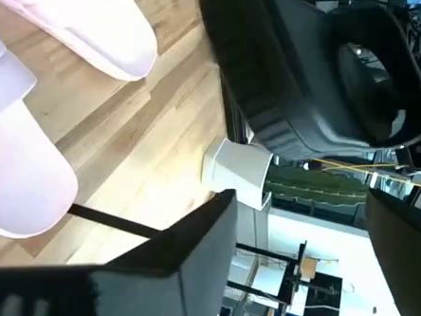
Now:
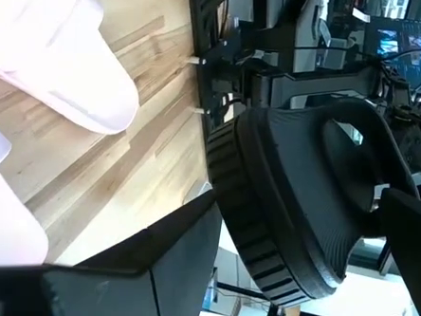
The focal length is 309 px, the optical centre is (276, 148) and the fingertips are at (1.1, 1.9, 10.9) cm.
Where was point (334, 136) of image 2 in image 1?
[351, 64]
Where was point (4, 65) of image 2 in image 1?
out of view
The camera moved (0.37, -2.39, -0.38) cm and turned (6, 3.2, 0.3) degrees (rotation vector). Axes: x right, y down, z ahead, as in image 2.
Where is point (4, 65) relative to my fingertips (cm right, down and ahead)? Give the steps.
Same point in image 1: out of view, so can't triangulate
Estimated depth ≈ 21.3 cm
Right of the camera ≈ -19.1 cm
Down from the camera ≈ -5.9 cm
From the fingertips = (right, down, depth) − fingertips = (-19.1, -5.9, 21.3) − (1.1, 1.9, 10.9) = (-20.2, -7.8, 10.4) cm
Is that point where the fingertips would close? no
